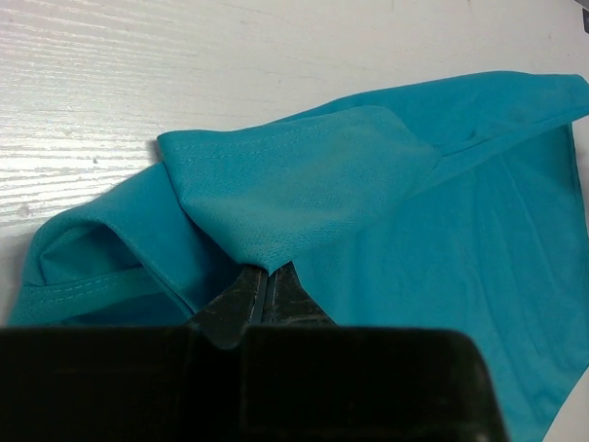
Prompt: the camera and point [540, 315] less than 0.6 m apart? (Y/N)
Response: Y

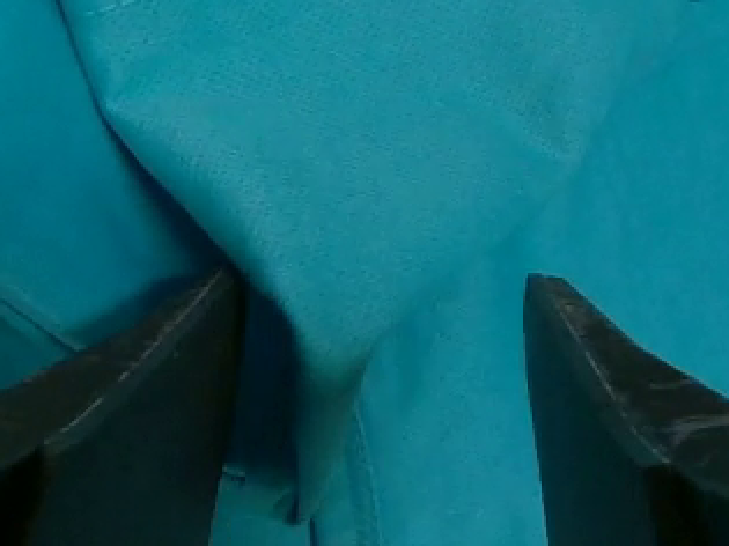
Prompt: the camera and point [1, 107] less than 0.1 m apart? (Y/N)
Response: N

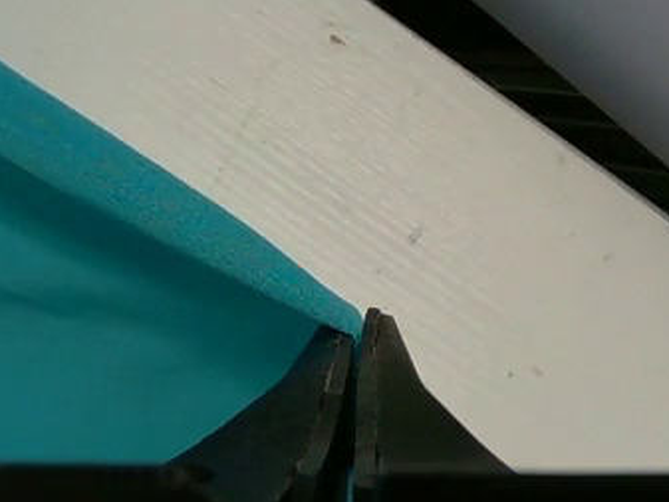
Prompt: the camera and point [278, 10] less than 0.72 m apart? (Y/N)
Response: Y

